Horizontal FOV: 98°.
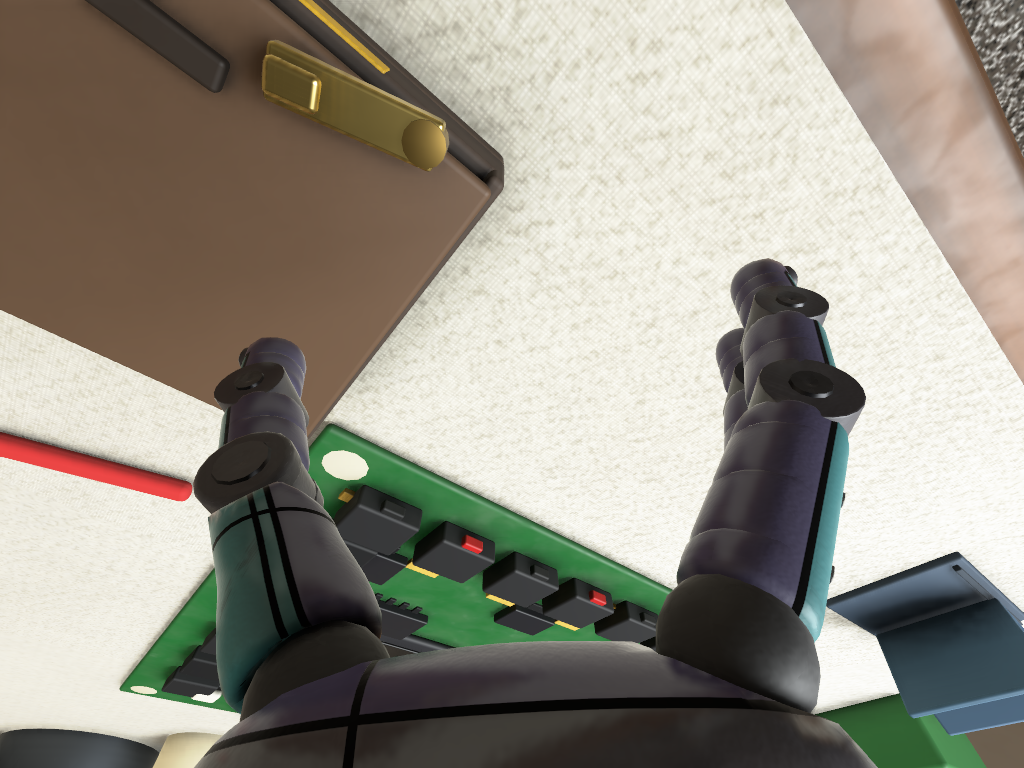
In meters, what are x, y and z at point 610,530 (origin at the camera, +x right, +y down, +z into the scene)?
(0.094, 0.140, 0.426)

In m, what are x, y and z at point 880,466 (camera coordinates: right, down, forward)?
(0.304, 0.068, 0.369)

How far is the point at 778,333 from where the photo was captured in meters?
0.07

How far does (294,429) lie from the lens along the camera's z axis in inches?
2.92

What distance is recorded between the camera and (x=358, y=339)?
0.23 meters

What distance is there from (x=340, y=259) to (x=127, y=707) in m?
0.99

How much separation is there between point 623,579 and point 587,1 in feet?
1.53

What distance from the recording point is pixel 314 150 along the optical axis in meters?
0.17

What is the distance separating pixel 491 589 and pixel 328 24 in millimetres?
430

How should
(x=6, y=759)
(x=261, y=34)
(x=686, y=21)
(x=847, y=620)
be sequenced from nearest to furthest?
1. (x=261, y=34)
2. (x=686, y=21)
3. (x=847, y=620)
4. (x=6, y=759)

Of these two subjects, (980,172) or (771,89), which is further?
(980,172)

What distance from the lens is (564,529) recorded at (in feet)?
1.39

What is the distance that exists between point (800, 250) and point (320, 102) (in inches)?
9.80

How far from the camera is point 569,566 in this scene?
1.478ft

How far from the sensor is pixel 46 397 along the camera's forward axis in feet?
1.04

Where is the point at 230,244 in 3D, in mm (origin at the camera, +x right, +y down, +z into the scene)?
(-123, -61, 195)

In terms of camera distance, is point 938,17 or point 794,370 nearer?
point 794,370

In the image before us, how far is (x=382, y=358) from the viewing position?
0.975ft

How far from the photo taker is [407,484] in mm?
367

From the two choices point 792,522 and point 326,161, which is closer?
point 792,522

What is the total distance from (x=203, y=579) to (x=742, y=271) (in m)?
0.59

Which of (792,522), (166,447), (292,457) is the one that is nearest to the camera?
(792,522)

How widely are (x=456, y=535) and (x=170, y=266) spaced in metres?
0.29
